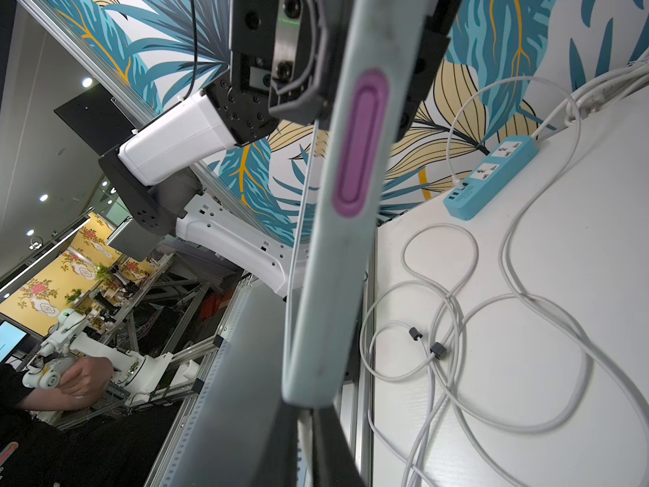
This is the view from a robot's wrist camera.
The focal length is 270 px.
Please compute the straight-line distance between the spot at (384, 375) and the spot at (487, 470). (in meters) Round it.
0.15 m
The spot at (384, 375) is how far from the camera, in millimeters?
406 mm
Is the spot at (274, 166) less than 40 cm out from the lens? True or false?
False
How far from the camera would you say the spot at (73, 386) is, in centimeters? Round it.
73 cm
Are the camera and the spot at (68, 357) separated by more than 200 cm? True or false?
False
